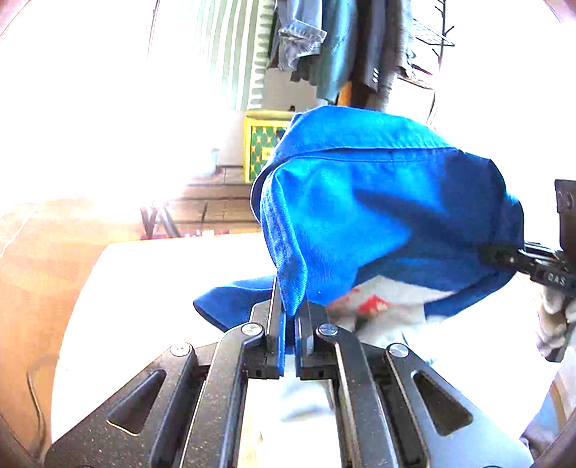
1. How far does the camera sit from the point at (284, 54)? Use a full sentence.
In this image, the depth of the point at (284, 54) is roughly 62.7 centimetres.
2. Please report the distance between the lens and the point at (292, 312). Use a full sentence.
The distance between the lens and the point at (292, 312) is 9.6 centimetres.
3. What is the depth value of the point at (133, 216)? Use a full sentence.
The camera is separated from the point at (133, 216) by 105.8 centimetres.
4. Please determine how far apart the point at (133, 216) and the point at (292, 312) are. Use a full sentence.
A string stretched from the point at (133, 216) to the point at (292, 312) would measure 129.4 centimetres.
